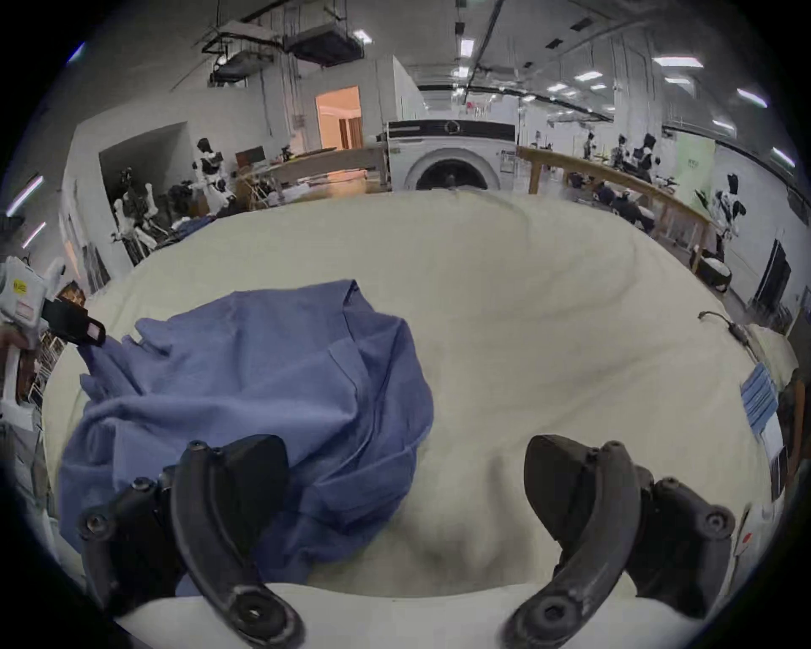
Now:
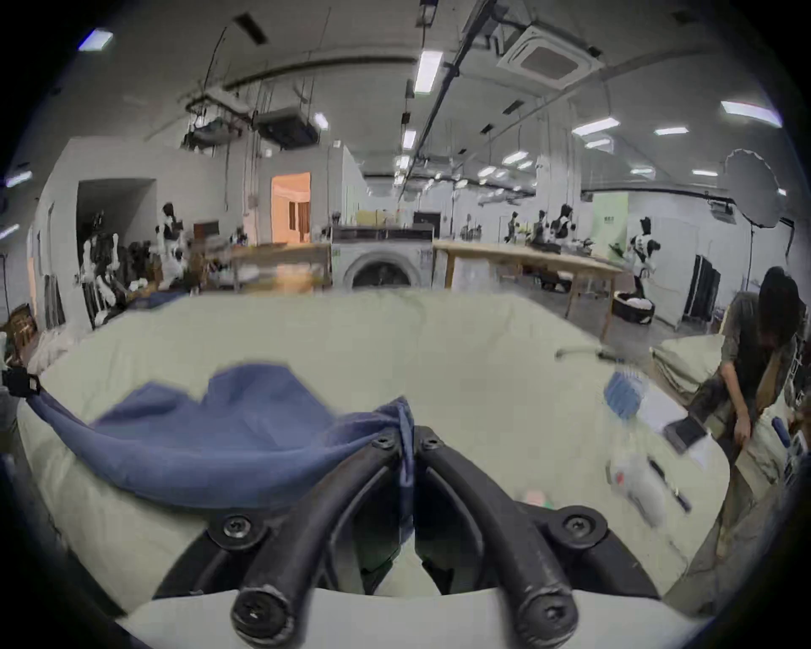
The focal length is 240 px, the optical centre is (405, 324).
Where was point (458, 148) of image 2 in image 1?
[523, 60]
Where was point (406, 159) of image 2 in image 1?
[464, 69]
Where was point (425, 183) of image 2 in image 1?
[487, 95]
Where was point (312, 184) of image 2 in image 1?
[361, 97]
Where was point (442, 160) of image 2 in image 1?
[507, 71]
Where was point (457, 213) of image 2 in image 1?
[524, 129]
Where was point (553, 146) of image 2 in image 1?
[630, 71]
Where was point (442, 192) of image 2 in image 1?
[506, 107]
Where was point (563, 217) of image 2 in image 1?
[646, 147]
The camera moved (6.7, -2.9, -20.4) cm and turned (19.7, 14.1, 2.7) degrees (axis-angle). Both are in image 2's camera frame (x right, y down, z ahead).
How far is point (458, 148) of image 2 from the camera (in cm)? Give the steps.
Same point in image 1: (523, 60)
Lens distortion: too large to triangulate
Depth ≈ 675.5 cm
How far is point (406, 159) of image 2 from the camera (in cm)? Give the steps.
Same point in image 1: (464, 69)
Lens distortion: too large to triangulate
Depth ≈ 671.8 cm
